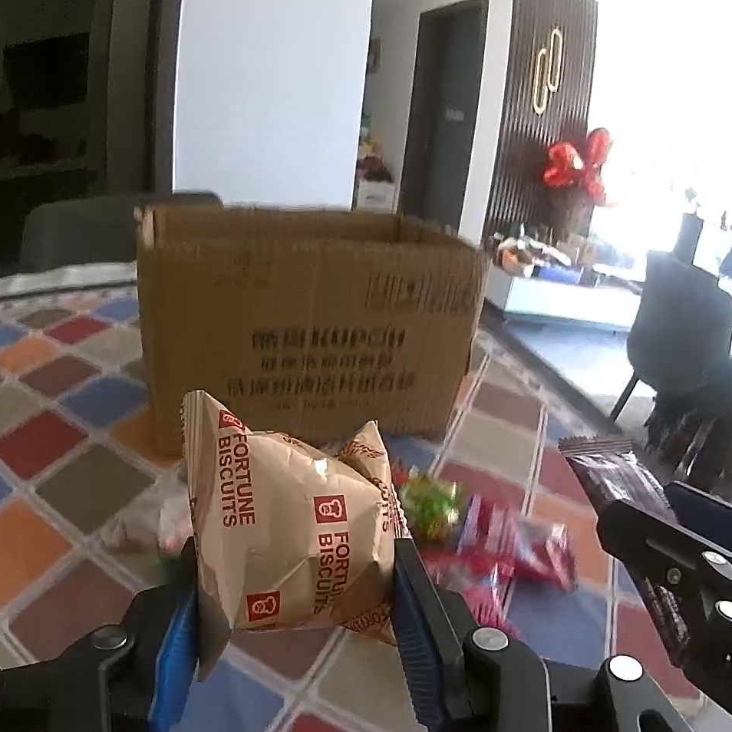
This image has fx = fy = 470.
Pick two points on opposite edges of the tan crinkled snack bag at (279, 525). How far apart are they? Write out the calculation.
True size ~ 4.8 cm
Endpoints: (194, 532), (401, 516)
Size in the image = sqrt((401 - 194)**2 + (532 - 516)**2) = 208 px
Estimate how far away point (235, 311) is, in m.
0.273
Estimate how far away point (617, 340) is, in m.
2.629
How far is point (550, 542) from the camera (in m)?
0.265
